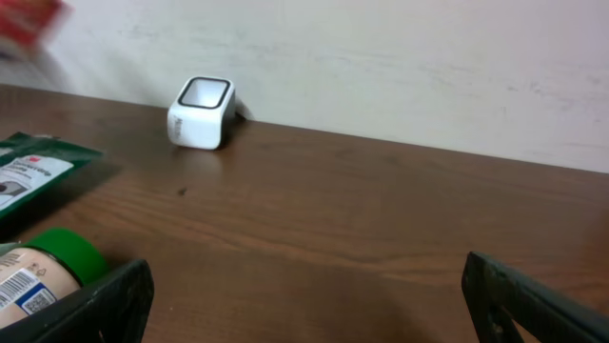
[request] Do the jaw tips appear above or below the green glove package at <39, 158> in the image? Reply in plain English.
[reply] In the image, the jaw tips are below the green glove package at <39, 158>.
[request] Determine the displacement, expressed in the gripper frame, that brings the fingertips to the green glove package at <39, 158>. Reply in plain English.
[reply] It's 311 mm to the left, 66 mm down and 260 mm forward in the gripper's frame.
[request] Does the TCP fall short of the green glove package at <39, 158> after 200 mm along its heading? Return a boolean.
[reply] true
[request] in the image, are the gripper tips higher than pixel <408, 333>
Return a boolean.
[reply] True.
